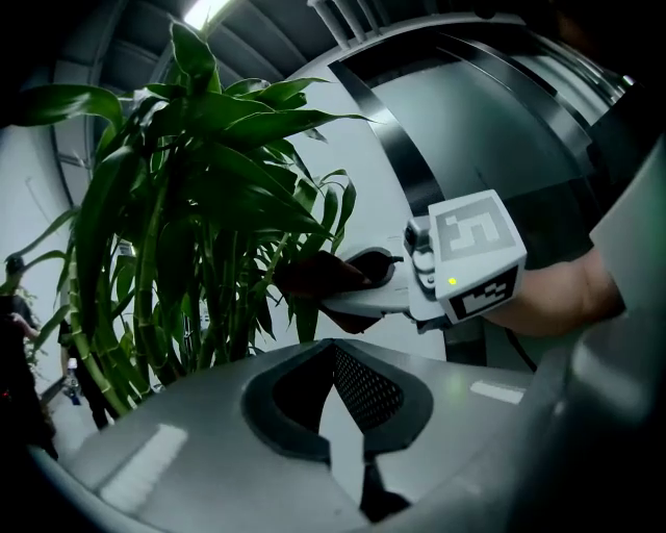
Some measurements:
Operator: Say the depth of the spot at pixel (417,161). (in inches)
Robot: approx. 12.6 inches
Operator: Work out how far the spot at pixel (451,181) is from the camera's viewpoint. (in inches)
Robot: approx. 14.3 inches
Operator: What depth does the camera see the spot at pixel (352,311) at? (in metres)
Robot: approx. 0.155 metres
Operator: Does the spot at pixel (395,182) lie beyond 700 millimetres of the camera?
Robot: nope
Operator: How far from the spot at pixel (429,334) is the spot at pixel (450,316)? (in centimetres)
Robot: approx. 26.1 centimetres
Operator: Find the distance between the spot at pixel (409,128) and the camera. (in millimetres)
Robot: approx. 436 millimetres
